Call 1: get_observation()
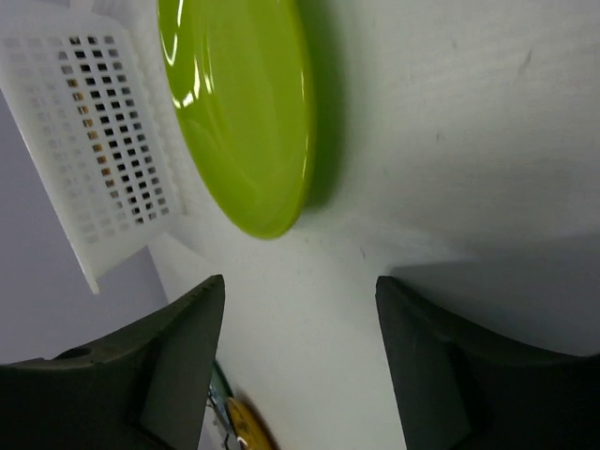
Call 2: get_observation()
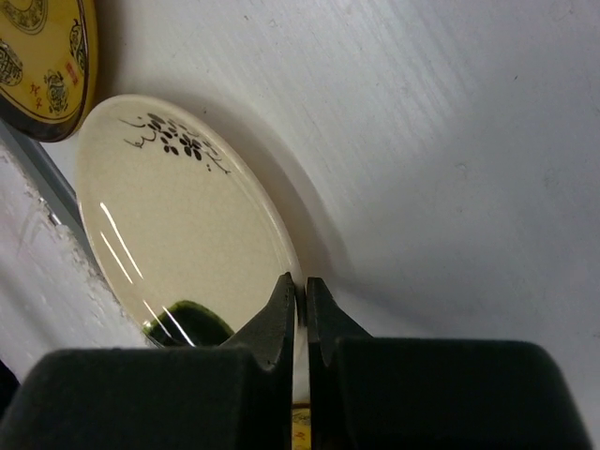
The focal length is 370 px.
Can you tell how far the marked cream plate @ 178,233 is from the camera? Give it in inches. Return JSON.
{"answer_in": 7.3}
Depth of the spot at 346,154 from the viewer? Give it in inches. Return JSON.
{"answer_in": 4.8}
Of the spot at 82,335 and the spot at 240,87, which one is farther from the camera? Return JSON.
{"answer": "spot at 82,335"}
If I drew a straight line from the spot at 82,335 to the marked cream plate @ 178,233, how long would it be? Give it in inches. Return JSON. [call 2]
{"answer_in": 9.4}
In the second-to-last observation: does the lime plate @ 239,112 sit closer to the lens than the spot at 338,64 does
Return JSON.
{"answer": false}
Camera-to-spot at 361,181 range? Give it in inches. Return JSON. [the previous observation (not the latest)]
{"answer_in": 5.6}
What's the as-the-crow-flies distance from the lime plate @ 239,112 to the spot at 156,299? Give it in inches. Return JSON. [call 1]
{"answer_in": 28.2}
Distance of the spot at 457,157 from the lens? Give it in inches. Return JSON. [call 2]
{"answer_in": 4.1}
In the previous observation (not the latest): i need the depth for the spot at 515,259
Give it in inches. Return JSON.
{"answer_in": 3.9}
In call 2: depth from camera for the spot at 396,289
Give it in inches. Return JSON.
{"answer_in": 5.4}
